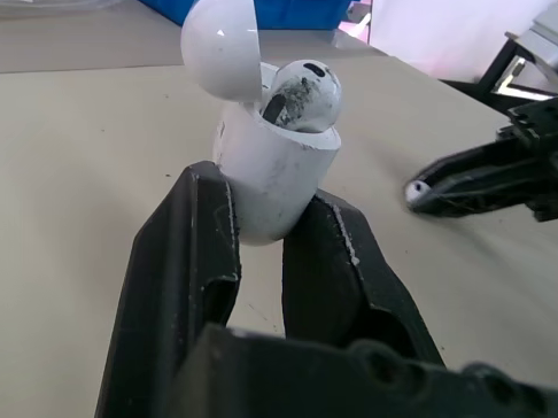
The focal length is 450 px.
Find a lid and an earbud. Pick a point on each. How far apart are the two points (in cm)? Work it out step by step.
Lid: pixel (221, 48), depth ≈ 7.0 cm
Earbud: pixel (302, 101), depth ≈ 7.6 cm
Difference across the image ≈ 1.6 cm
Depth difference = 7.6 − 7.0 = 0.6 cm
Distance = √(difference across the image² + depth difference²) = √(1.6² + 0.6²) = 1.7 cm
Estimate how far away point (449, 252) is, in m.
0.259
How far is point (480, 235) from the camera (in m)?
0.286
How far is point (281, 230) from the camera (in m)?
0.083
